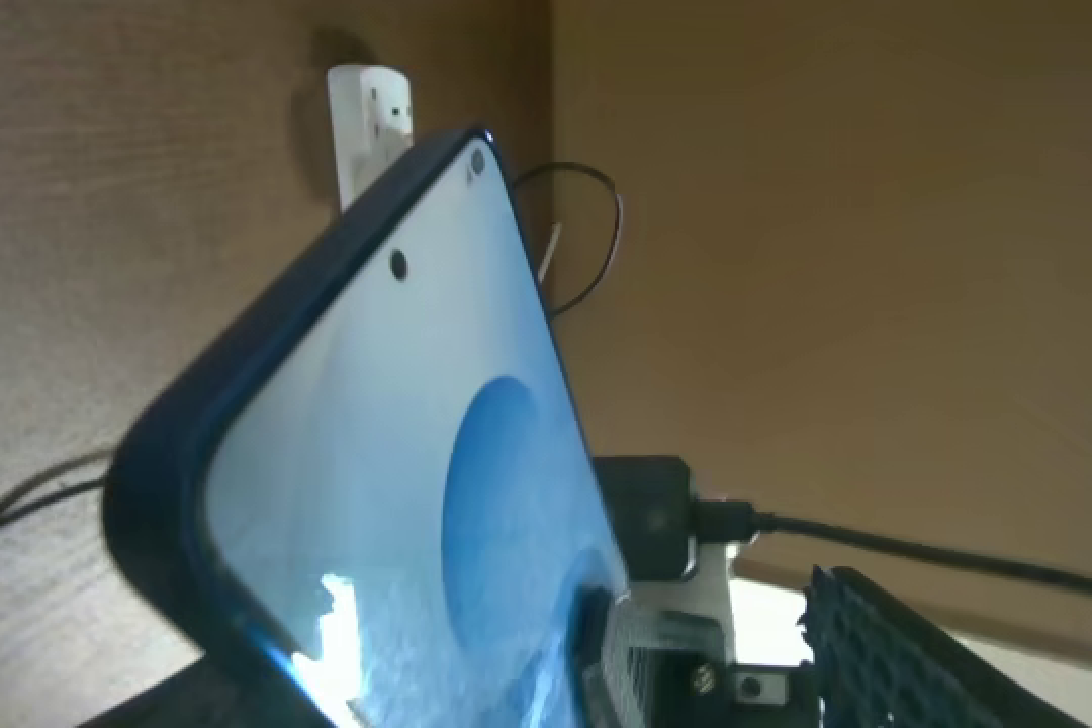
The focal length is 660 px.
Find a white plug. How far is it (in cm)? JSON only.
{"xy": [369, 98], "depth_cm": 41.1}
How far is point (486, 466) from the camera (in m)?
0.09
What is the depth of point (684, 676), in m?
0.17
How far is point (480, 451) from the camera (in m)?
0.09
